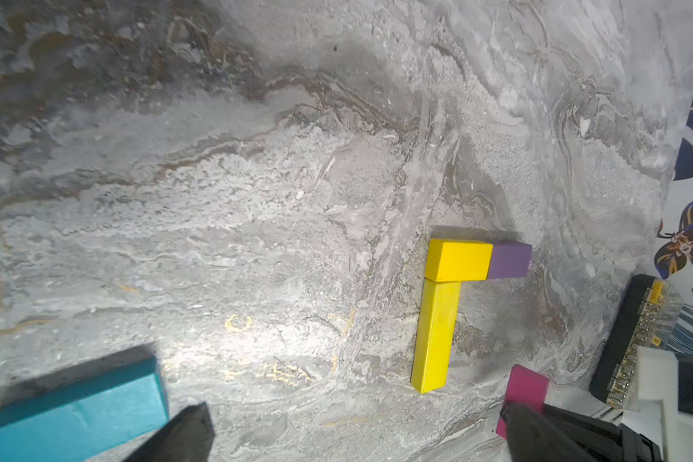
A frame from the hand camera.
Operator: Who is nearer to the camera, the yellow block at (439, 293) or the teal block at (50, 430)? Tell me briefly.
Robot: Looks like the teal block.
Operator: Grasp planning: width of the yellow block at (439, 293) (centimeters)? No need to be exact. Tell me briefly.
Robot: 3 centimetres or so.
Operator: Tell me the actual length of the yellow block at (439, 293). I need it in centimeters. No need to be exact. Tell me briefly.
Robot: It's 9 centimetres long.
